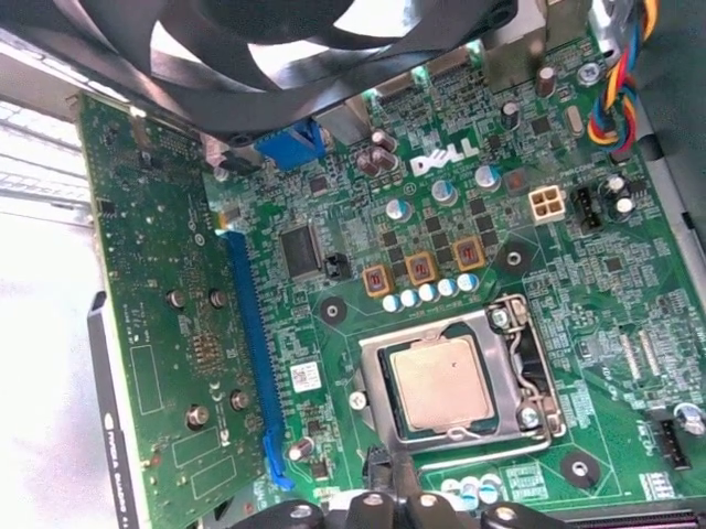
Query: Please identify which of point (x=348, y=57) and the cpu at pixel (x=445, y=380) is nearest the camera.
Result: Point (x=348, y=57)
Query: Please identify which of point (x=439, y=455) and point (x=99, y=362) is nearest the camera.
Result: Point (x=99, y=362)
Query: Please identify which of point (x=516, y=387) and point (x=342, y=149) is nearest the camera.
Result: Point (x=516, y=387)
